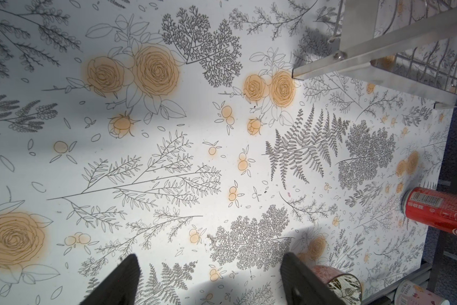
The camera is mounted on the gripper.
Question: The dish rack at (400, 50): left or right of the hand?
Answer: right

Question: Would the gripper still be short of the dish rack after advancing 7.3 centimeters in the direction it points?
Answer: yes

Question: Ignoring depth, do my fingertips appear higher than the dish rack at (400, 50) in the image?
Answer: no

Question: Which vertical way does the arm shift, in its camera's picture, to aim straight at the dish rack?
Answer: up

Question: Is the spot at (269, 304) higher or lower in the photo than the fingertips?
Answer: lower

